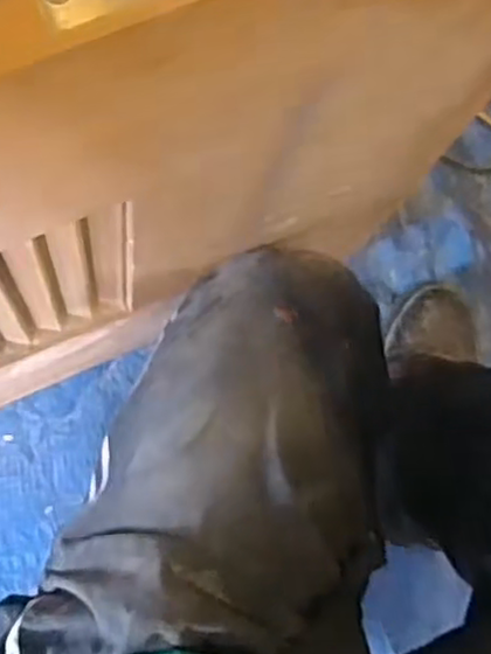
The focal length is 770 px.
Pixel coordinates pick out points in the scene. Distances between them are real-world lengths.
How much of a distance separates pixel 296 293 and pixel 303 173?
4.14 inches

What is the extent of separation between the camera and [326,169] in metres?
0.571

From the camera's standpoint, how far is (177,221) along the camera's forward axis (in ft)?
1.687

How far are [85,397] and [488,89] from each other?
1.682 ft

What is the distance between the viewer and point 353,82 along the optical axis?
0.443 meters

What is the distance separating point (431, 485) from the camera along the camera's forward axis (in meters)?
0.750

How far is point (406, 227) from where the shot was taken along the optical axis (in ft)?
3.092

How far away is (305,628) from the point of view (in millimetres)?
533

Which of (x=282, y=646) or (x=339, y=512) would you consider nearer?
(x=282, y=646)

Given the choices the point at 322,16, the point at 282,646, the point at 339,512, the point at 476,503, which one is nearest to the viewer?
the point at 322,16

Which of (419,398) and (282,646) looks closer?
(282,646)

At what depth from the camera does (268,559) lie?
1.776ft

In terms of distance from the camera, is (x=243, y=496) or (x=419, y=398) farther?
(x=419, y=398)

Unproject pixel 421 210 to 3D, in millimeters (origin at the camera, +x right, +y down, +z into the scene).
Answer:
(200, -139, 941)

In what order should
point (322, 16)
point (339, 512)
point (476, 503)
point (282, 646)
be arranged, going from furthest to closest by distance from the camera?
point (476, 503)
point (339, 512)
point (282, 646)
point (322, 16)

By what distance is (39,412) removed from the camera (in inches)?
32.98

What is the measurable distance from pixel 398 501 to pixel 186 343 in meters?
0.300

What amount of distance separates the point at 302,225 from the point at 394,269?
11.91 inches

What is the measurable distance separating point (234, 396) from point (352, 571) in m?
0.143

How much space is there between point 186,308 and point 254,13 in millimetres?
378

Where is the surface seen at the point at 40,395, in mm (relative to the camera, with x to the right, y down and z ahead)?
(-228, 76, 839)

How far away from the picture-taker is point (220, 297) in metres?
0.631

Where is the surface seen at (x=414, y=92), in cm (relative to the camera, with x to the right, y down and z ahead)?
(10.3, -14.8, 49.6)
